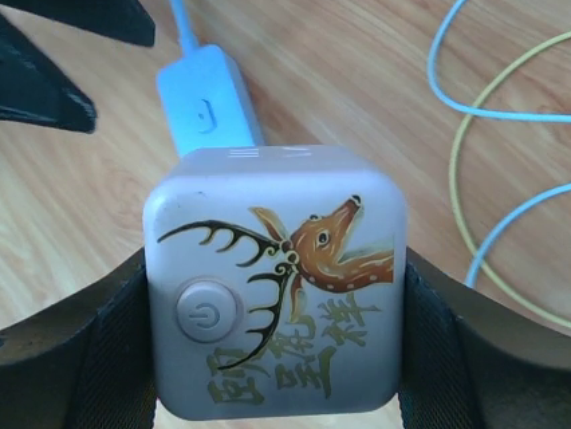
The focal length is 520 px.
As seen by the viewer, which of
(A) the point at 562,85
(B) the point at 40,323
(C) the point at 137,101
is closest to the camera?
(B) the point at 40,323

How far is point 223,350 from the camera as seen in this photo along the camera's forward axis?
0.367ft

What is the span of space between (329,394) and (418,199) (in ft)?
0.56

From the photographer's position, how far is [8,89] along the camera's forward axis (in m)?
0.17

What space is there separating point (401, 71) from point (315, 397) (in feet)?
0.67

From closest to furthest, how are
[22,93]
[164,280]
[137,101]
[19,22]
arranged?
[164,280] < [22,93] < [137,101] < [19,22]

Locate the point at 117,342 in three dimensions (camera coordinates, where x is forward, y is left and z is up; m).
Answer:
(0.096, 0.031, -0.023)

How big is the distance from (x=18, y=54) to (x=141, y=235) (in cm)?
17.2

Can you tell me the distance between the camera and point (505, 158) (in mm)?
257

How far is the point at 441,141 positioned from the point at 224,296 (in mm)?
193

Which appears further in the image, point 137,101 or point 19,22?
point 19,22

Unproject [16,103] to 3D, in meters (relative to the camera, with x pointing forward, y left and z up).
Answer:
(0.177, 0.093, 0.038)

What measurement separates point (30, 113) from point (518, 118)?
0.22m

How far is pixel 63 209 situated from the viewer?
0.34m

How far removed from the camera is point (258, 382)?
114mm

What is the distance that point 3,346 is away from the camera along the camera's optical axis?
0.08 m

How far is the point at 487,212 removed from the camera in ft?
0.85

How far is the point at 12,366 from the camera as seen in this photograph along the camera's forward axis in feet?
0.20

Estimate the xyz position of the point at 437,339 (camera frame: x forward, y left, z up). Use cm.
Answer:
(9.9, -2.9, -2.3)

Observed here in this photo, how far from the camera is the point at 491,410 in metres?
0.07

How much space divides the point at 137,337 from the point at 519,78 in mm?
229

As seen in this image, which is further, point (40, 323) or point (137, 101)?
point (137, 101)
